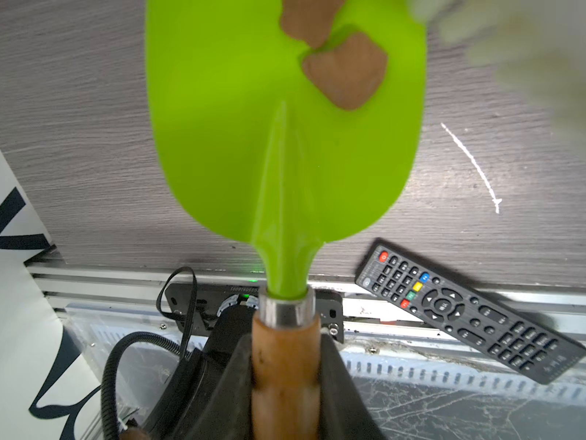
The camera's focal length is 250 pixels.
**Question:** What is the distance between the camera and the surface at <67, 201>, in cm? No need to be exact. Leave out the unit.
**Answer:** 25

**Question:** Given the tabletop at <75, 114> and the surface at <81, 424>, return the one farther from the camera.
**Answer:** surface at <81, 424>

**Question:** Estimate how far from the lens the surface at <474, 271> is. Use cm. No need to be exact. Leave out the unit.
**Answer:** 21

